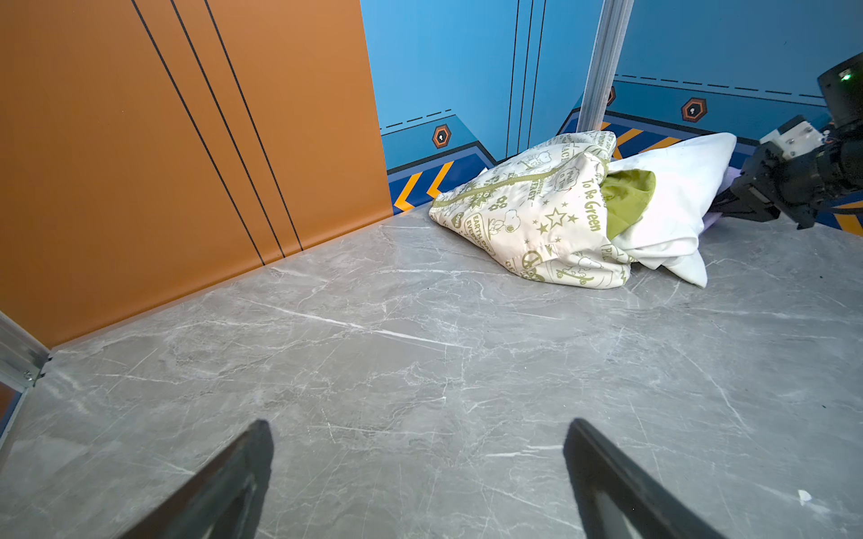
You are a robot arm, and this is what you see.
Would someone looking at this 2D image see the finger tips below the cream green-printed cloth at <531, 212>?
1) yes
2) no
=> 1) yes
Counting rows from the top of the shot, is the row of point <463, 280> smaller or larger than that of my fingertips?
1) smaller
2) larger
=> 1) smaller
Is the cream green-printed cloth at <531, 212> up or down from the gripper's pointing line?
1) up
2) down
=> 2) down
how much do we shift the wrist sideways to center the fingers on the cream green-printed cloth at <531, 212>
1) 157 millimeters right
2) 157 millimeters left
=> 1) 157 millimeters right
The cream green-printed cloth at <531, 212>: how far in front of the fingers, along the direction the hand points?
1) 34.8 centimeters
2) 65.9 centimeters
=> 1) 34.8 centimeters
